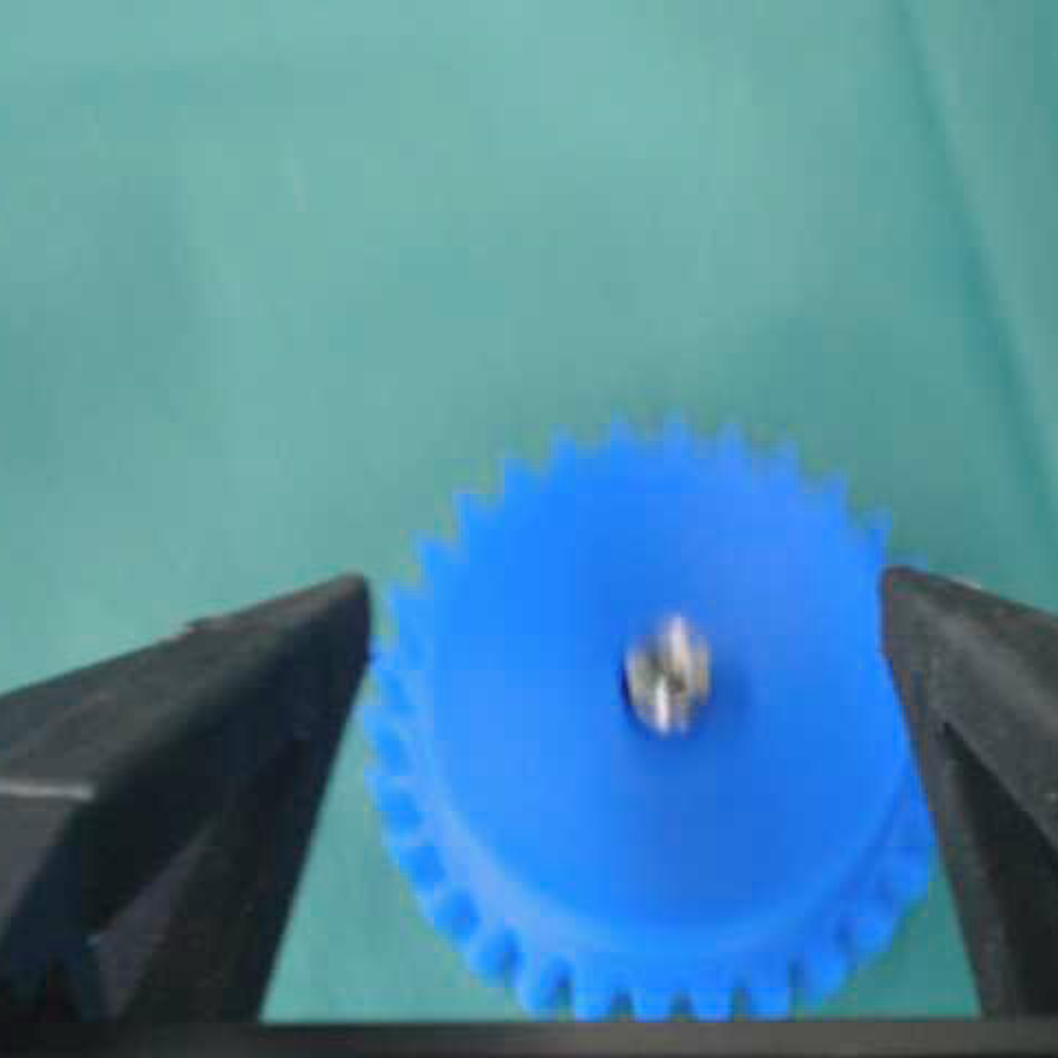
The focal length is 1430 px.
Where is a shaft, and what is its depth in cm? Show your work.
Location: (668, 673)
Opposite edges: (666, 618), (666, 737)
Apparent span = 737 − 618 = 119 px
True span ≈ 1.7 cm
Distance from the camera = focal length × true span ÷ apparent span = 1430 × 1.7 ÷ 119 = 20.4 cm
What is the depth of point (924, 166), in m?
0.25
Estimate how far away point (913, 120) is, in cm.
25.6
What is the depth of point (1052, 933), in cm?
12.6
